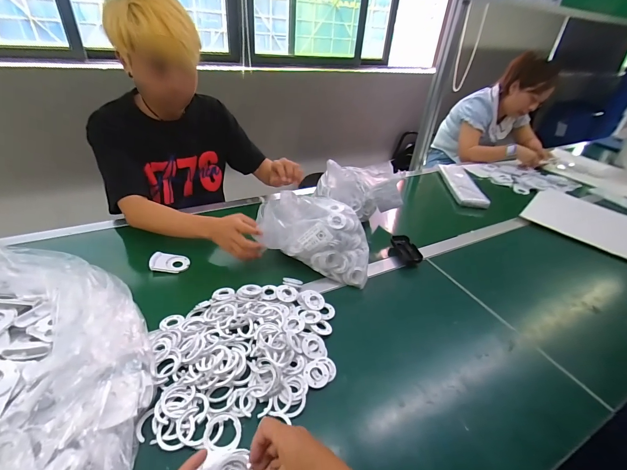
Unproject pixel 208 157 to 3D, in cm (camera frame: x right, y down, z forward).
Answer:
(-32.8, -24.4, 98.5)

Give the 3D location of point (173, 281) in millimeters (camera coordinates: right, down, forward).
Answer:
(-528, 177, 1186)

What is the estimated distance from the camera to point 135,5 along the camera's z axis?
0.665 metres

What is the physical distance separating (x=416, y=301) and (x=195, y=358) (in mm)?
500

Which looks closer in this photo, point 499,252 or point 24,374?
point 24,374

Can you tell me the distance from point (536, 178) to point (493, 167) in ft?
0.591

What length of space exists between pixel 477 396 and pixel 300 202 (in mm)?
535

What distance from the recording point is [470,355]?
0.619 metres

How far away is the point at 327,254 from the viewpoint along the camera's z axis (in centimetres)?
71.8

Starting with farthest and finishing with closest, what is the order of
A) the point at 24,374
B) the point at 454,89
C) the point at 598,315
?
the point at 454,89, the point at 598,315, the point at 24,374

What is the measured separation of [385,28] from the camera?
1.919 m

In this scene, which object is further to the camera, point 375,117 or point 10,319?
point 375,117

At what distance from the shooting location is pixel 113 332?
0.487m

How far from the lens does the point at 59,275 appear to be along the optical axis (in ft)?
1.885

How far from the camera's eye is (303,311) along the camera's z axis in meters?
0.651

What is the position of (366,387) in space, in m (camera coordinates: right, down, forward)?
(0.093, 0.266, 0.551)

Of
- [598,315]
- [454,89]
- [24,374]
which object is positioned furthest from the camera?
[454,89]

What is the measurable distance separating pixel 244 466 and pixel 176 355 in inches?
8.70

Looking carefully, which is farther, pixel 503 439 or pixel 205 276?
pixel 205 276

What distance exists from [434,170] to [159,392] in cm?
129.6

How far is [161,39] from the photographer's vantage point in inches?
26.92

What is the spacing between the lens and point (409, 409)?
0.516 m

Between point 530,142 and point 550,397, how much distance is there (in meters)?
1.542
